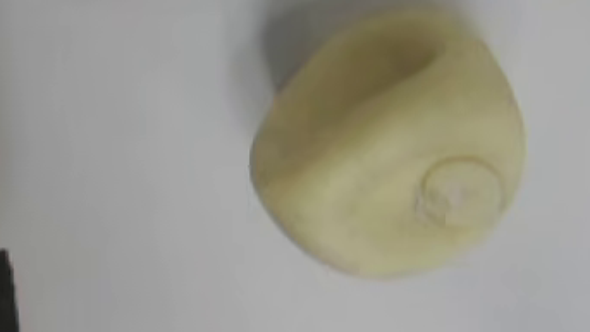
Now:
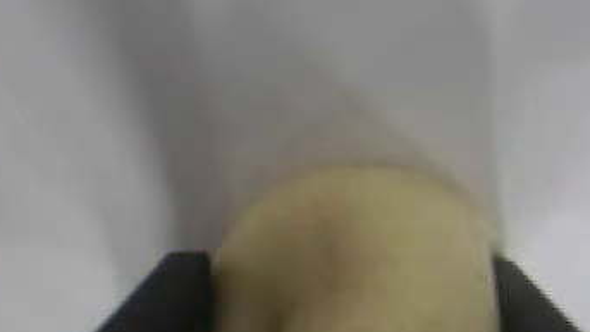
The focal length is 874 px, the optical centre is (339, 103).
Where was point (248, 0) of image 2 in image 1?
out of view
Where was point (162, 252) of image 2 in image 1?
[249, 75]
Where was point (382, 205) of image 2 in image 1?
[389, 26]
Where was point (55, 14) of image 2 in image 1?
out of view
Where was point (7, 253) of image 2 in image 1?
[151, 74]
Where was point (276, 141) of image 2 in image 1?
[326, 2]
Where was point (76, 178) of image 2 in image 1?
[202, 23]
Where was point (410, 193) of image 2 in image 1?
[405, 24]
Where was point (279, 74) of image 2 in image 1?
out of view
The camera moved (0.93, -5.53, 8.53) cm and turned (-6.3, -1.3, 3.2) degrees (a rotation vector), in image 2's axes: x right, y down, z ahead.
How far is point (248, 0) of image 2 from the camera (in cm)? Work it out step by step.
Same point in image 1: out of view, so can't triangulate
Depth ≈ 12.2 cm
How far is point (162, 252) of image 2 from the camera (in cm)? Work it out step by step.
Same point in image 1: (249, 75)
Lens distortion: small
Without the rotation = (249, 75) rotated by (6.3, 1.3, -3.2) degrees = (264, -17)
Shift in y = -17 - 252 = -269 px
Pixels from centre = -17 - 103 = -120 px
Depth = (focal length * move down - pixels from centre * move ahead) / shift = (874 * (-5.53) - (-120) * 8.53) / (-269) = (-4833.22 - (-1023.6)) / (-269) = -3809.62 / (-269) = 14.2 cm
